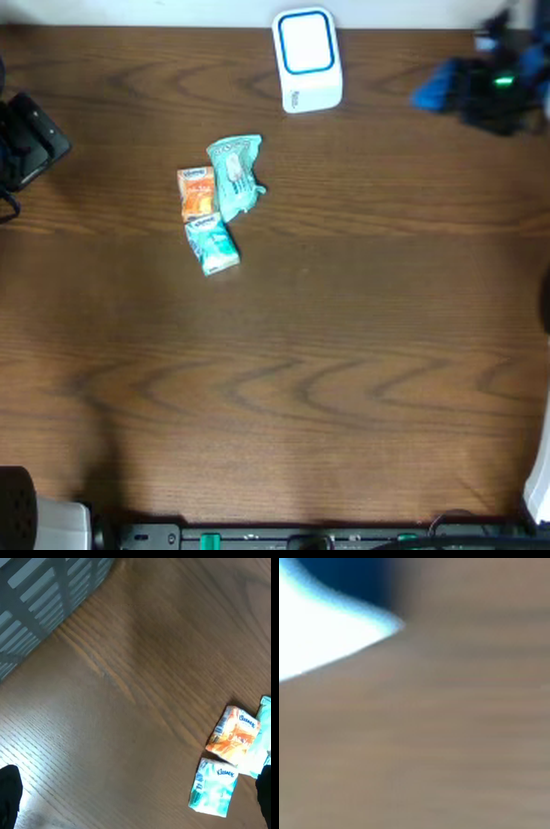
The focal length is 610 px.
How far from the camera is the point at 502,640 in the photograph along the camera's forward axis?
211 mm

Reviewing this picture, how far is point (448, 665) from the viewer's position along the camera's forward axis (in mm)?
228

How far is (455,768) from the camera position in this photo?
0.742 feet

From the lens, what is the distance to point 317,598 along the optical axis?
0.664ft

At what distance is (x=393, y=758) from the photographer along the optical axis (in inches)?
9.77

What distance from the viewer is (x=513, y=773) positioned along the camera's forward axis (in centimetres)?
20.8

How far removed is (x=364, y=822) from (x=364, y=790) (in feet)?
0.045

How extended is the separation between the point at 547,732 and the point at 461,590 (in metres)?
0.061

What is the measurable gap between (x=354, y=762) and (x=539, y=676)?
98 mm

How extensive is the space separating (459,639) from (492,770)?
0.159 feet

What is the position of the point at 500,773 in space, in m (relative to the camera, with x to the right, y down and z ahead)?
(0.030, 0.028, 0.212)

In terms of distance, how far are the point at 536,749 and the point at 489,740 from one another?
0.020 meters

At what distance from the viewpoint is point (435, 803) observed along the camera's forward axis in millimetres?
234

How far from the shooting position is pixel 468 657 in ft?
0.725

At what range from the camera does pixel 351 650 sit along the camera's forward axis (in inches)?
9.61

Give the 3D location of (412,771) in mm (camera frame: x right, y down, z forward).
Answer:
(0, 31, 241)

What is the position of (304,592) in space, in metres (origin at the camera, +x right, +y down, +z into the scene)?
(-0.032, -0.030, 0.200)
